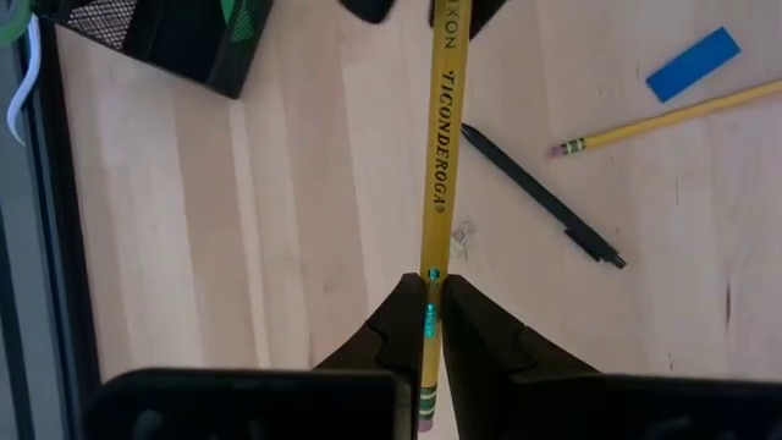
[request] From where this photo was taken, how far away is the yellow pencil near x=590, y=142?
[reply] Approx. 261 mm
[request] Do you know how wide the small blue block near x=715, y=49 is?
[reply] Approx. 19 mm
